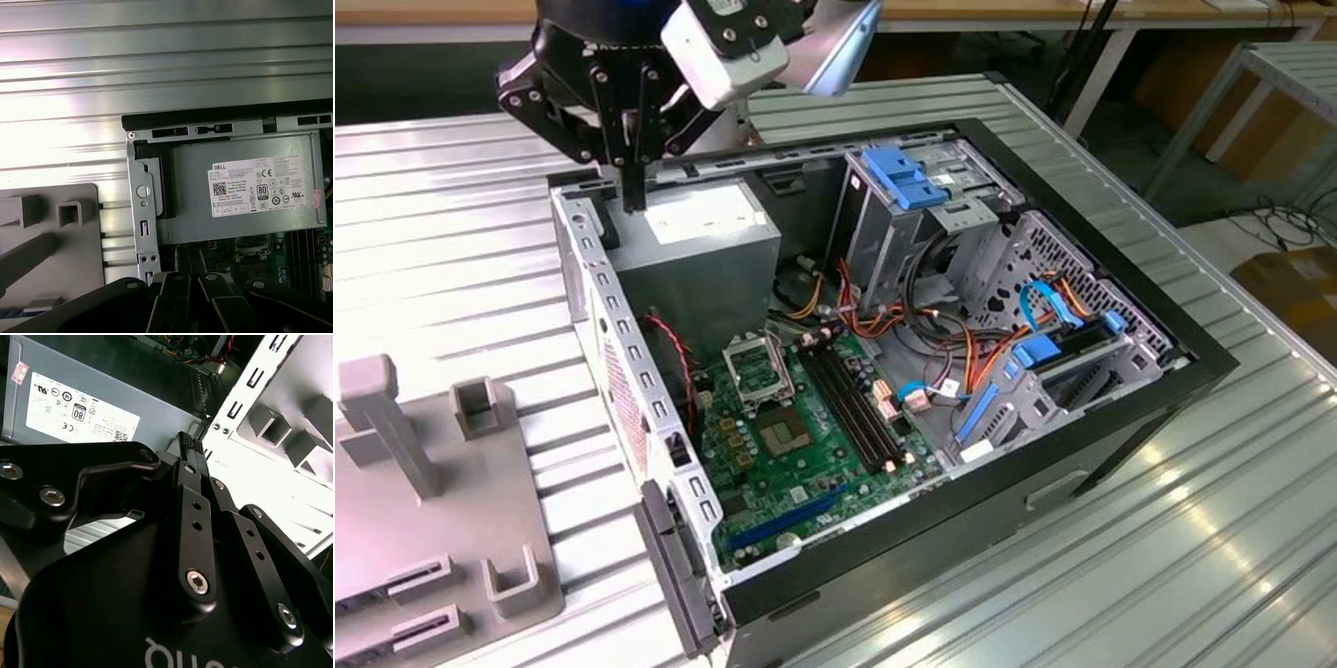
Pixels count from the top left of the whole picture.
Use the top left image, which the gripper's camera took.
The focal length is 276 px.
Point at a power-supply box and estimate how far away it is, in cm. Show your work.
Location: (248, 183)
Edges: (172, 193), (323, 177)
Size in pixels = √((323 − 172)² + (193 − 177)²) = 152 px
True size ≈ 12.3 cm
Distance from the camera = focal length × true size / size in pixels = 276 × 12.3 / 152 = 22.3 cm
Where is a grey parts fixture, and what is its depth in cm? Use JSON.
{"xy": [33, 230], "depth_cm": 36.1}
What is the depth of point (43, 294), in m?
0.36
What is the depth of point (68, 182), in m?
0.37
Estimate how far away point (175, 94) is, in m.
0.37
